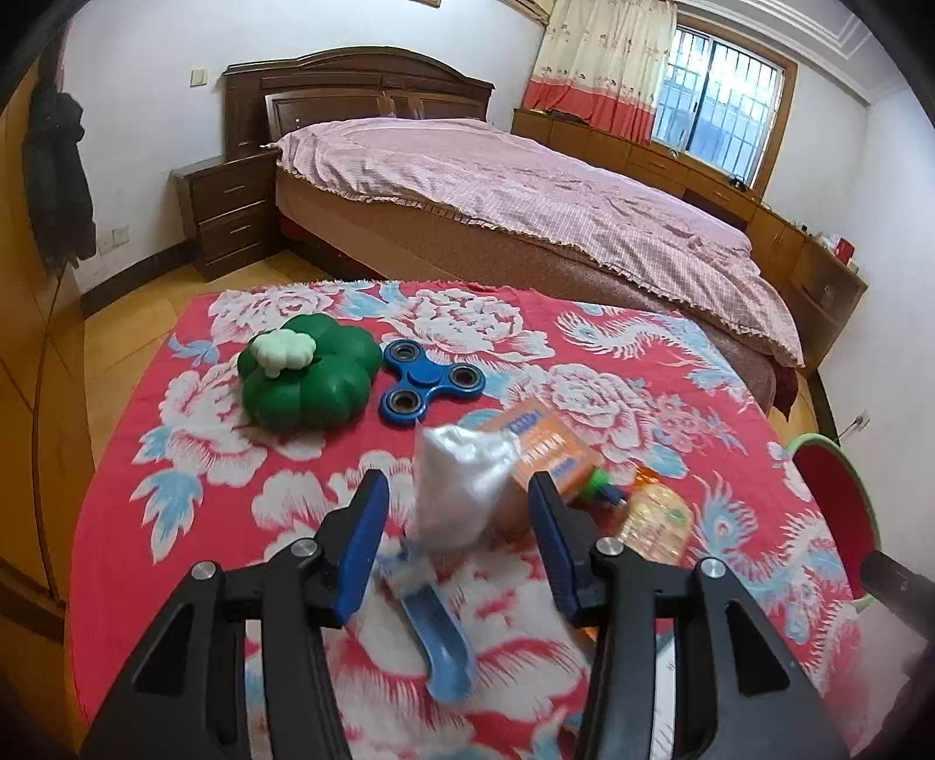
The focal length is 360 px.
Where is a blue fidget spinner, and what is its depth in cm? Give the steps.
Location: (430, 383)
Edge pixels: (397, 382), (483, 388)
Span in the image = √((483 - 397)² + (388 - 382)²) = 86 px
True span ≈ 5.5 cm
Distance from the camera = focal length × true span / span in the image = 360 × 5.5 / 86 = 23.0 cm
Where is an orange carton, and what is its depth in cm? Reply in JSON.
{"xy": [544, 448], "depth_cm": 15.5}
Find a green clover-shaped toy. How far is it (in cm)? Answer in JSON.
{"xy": [307, 375], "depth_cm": 18.9}
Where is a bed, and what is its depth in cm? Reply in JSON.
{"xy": [526, 193], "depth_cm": 84.9}
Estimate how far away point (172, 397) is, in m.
0.19
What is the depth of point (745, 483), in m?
0.21
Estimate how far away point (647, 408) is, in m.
0.25
